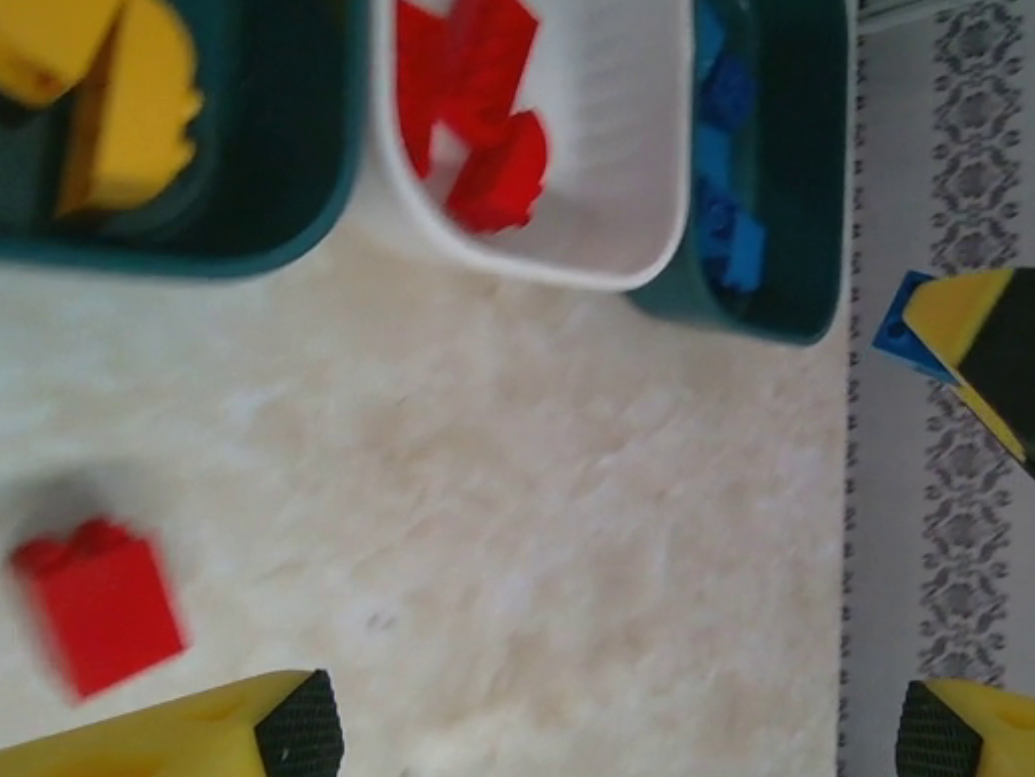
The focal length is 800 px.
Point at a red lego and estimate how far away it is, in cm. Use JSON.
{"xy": [95, 584], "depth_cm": 22.1}
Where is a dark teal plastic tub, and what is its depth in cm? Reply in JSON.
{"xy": [274, 7], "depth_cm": 25.6}
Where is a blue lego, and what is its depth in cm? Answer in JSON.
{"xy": [893, 339], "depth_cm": 28.1}
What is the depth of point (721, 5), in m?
0.489
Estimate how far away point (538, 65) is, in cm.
37.9
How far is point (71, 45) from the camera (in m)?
0.209
